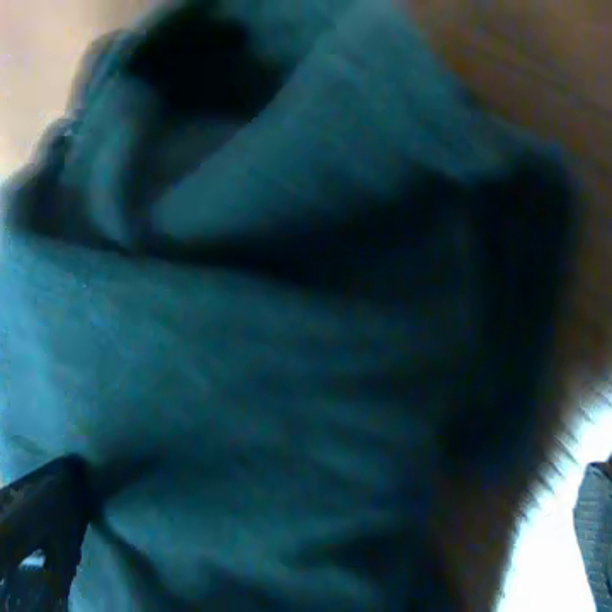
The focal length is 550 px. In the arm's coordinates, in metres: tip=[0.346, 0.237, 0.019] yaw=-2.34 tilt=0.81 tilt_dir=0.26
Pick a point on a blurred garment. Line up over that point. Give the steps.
Blurred garment: at (252, 340)
Where the gripper would land: (330, 505)
Gap right in the picture ≈ -0.006 m
Gap up in the picture ≈ 0.029 m
Picture right, in the arm's axes = (cos(yaw), sin(yaw)) = (cos(-2.34), sin(-2.34)) = (-0.696, -0.718)
Picture up, in the arm's axes = (-sin(yaw), cos(yaw)) = (0.718, -0.696)
Move = gap right * picture right + gap up * picture up = -0.006 * (-0.696, -0.718) + 0.029 * (0.718, -0.696) = (0.025, -0.016) m
Target = tip + move = (0.346, 0.237) + (0.025, -0.016) = (0.371, 0.221) m
Distance to move = sqrt(0.025^2 + (-0.016)^2) = 0.030 m
Lined up to begin with (within 0.02 m)? 0.030 >= 0.02, so no
